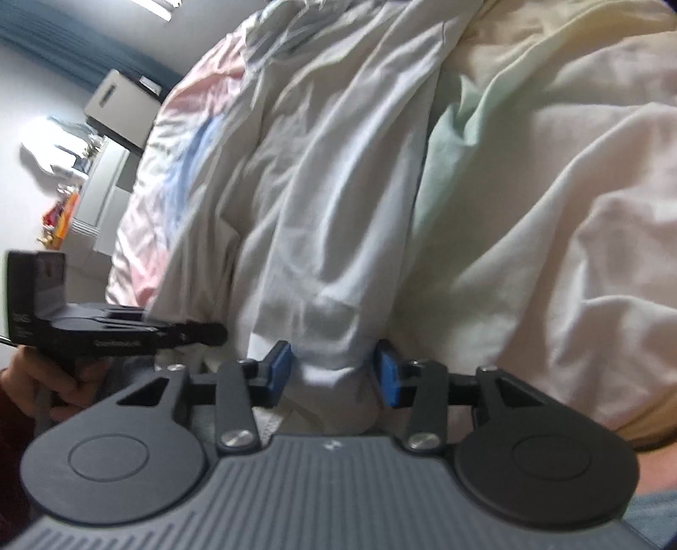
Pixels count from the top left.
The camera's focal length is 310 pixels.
[request] Work out how far the bedspread at <571, 211> is from the camera's viewpoint. [m] Round it.
[reply] about 0.11 m
[request] Q: distance between the bedspread at <571, 211> and pixel <200, 256> in m? Round it.
[reply] about 0.25 m
[request] Is the distance from the camera to the grey cabinet at <118, 105> greater than the distance to pixel <322, 413>? Yes or no?
[reply] yes
[request] Which of the two, pixel <179, 400> or pixel <517, 102>, is further from the camera?
[reply] pixel <517, 102>
[request] Depth of pixel <200, 256> from the viewer in m? Round it.
[reply] about 0.24 m
